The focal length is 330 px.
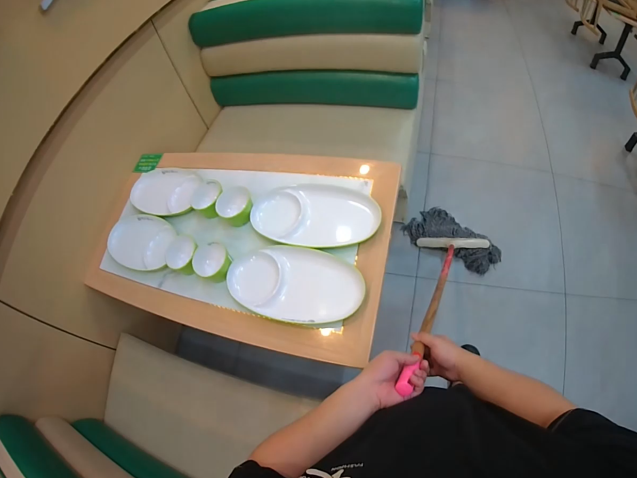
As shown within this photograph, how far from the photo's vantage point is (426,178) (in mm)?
1669

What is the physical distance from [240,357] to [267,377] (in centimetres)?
16.4

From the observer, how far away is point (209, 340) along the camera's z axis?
54.51 inches

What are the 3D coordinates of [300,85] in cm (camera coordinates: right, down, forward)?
(-10.5, -70.1, 138.7)

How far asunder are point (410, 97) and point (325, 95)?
0.39 m

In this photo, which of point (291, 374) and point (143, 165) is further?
point (291, 374)

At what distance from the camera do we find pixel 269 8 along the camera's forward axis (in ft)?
3.60

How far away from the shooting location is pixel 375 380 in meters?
0.44

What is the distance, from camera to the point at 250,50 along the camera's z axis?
4.125 feet

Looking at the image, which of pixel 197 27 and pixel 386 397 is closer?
pixel 386 397

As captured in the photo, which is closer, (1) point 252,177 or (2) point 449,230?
(1) point 252,177

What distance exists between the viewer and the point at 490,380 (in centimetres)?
40.5

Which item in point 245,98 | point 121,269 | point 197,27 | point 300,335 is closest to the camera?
point 300,335

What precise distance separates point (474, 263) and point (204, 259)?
1164 mm

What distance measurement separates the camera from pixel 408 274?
147.5 cm

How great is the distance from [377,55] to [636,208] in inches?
69.12

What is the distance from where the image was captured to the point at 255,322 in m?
0.80

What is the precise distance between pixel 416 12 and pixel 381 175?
2.224 ft

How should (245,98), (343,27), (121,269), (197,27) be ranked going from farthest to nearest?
1. (245,98)
2. (197,27)
3. (343,27)
4. (121,269)

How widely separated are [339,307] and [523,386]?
461 mm

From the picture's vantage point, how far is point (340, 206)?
0.85m

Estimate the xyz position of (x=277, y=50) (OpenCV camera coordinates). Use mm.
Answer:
(-212, -802, 1239)

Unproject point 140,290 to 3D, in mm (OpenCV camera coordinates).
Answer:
(-562, 153, 899)
